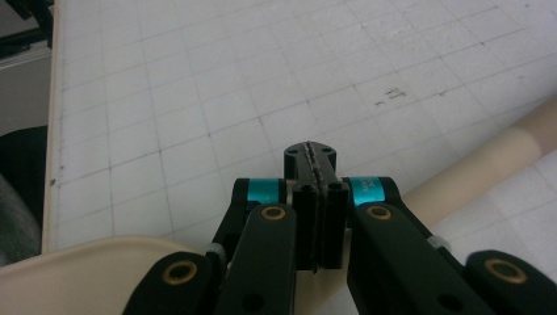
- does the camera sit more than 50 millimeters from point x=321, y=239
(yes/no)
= Yes.
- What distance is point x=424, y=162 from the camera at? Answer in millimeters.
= 115
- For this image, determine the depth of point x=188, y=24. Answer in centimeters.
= 16.9
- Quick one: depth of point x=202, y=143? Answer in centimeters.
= 13.1
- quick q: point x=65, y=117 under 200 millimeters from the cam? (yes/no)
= Yes.
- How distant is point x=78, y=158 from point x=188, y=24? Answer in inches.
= 3.8
